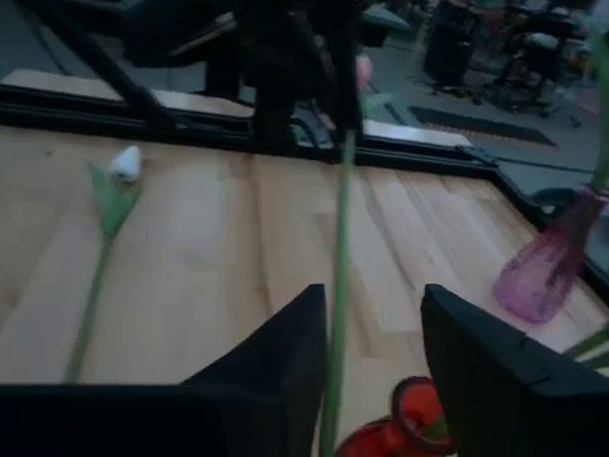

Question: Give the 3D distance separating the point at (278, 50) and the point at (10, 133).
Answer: 0.423 m

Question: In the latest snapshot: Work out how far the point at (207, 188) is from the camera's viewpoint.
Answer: 0.475 m

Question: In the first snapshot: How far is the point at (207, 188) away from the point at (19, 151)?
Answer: 0.198 m

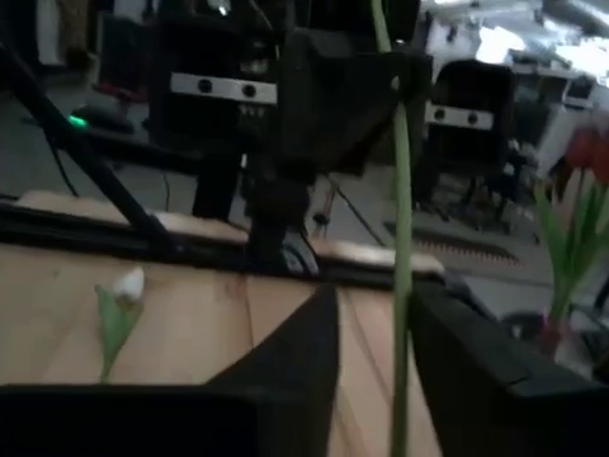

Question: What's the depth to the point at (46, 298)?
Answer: 0.455 m

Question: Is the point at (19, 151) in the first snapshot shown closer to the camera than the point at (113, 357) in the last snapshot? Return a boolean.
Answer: false

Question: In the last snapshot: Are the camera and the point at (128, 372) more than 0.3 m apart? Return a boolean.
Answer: true

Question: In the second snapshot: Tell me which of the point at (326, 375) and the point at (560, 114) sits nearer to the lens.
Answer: the point at (326, 375)

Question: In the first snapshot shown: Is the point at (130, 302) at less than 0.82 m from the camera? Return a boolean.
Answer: true

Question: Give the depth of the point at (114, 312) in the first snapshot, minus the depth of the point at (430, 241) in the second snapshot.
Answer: -3.293 m

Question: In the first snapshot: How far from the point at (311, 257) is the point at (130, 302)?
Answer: 0.168 m

